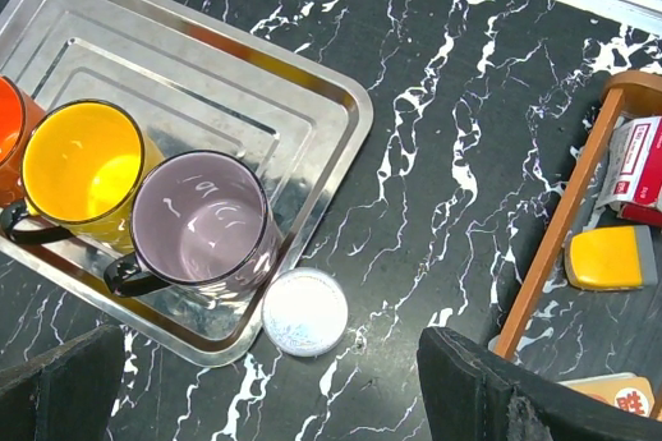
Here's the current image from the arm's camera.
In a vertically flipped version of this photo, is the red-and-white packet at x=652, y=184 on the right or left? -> right
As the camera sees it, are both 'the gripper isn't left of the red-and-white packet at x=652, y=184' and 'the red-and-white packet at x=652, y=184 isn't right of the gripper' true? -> no
